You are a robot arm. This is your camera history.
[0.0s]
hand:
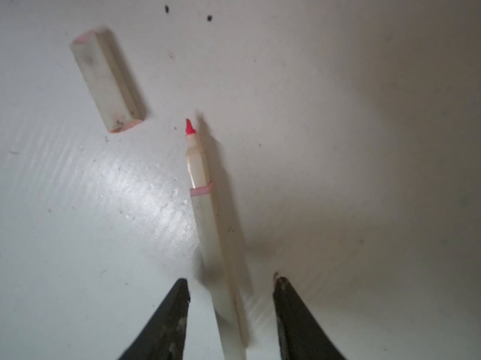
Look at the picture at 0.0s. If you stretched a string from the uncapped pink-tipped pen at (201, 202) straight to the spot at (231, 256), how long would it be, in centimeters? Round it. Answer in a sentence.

The real-world distance between the uncapped pink-tipped pen at (201, 202) and the spot at (231, 256) is approximately 4 centimeters.

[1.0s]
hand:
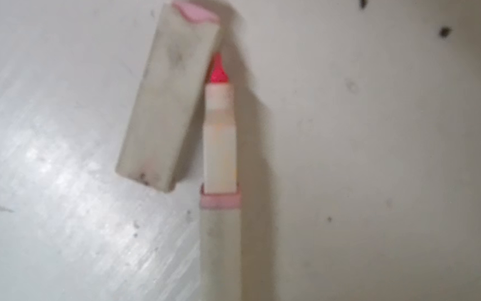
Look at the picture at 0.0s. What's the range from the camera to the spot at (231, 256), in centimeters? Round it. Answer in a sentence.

The range from the camera to the spot at (231, 256) is 10 centimeters.

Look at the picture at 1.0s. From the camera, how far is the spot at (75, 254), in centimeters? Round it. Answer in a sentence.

The estimated depth of the spot at (75, 254) from the camera is 9 centimeters.

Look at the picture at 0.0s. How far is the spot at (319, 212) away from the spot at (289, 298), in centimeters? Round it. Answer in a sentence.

Measured point to point, the spot at (319, 212) and the spot at (289, 298) are 4 centimeters apart.

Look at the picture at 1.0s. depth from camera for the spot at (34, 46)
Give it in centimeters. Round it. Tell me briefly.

The spot at (34, 46) is at a depth of 9 centimeters.

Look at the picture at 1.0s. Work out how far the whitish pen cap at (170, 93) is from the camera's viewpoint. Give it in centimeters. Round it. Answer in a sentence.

The whitish pen cap at (170, 93) lies at roughly 8 centimeters from the camera.

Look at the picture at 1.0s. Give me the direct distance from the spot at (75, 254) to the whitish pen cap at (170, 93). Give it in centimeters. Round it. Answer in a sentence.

A straight line from the spot at (75, 254) to the whitish pen cap at (170, 93) would be 5 centimeters long.

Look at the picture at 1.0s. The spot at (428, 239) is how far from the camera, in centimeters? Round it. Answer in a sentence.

The photo places the spot at (428, 239) at a depth of 9 centimeters.

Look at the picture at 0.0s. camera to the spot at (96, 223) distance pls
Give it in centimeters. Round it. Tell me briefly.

The spot at (96, 223) is at a depth of 10 centimeters.

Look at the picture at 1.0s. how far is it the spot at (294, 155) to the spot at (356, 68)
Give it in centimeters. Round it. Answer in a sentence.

A string stretched from the spot at (294, 155) to the spot at (356, 68) would measure 2 centimeters.

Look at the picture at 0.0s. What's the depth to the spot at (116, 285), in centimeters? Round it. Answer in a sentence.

The z-distance from the camera to the spot at (116, 285) is 11 centimeters.

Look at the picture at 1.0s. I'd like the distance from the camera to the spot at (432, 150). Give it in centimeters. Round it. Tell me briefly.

The spot at (432, 150) sits 9 centimeters from the camera.

